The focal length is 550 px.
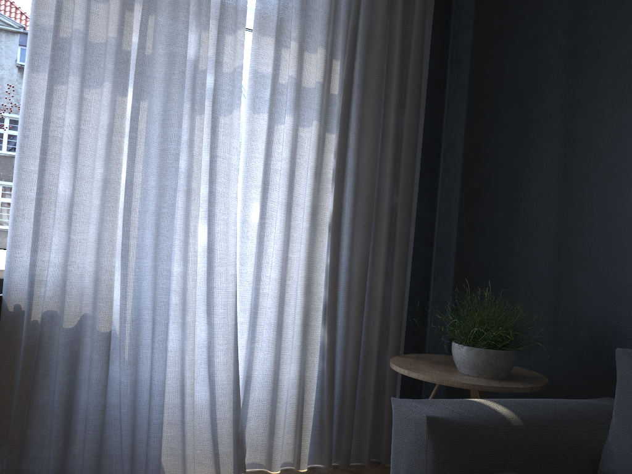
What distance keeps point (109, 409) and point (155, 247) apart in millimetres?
687

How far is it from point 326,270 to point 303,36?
1094mm

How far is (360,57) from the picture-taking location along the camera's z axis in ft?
8.80

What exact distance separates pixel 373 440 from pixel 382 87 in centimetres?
175

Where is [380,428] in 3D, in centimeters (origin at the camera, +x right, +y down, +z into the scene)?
(32, 92, 275)

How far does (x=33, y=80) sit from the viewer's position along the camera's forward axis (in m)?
2.13

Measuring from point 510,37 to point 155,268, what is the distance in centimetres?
197

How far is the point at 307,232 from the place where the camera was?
2587 mm

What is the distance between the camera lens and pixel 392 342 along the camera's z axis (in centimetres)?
271

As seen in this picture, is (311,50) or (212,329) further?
(311,50)

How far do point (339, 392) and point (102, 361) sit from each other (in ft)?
3.61

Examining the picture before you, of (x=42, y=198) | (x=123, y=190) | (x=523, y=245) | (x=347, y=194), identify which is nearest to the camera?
(x=42, y=198)

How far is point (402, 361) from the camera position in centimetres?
217

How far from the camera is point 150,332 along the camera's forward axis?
2.30 m

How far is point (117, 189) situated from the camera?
221cm

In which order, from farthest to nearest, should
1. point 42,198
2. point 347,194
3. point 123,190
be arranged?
point 347,194, point 123,190, point 42,198

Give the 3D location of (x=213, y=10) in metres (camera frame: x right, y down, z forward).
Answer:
(-0.45, -1.04, 2.42)

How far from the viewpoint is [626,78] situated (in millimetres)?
2022

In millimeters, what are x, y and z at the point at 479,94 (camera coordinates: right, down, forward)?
(840, -774, 2805)

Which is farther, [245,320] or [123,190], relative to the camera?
[245,320]

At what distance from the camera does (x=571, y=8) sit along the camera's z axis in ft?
7.54

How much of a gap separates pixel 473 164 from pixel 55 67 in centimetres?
196

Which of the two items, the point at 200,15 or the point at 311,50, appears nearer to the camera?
the point at 200,15
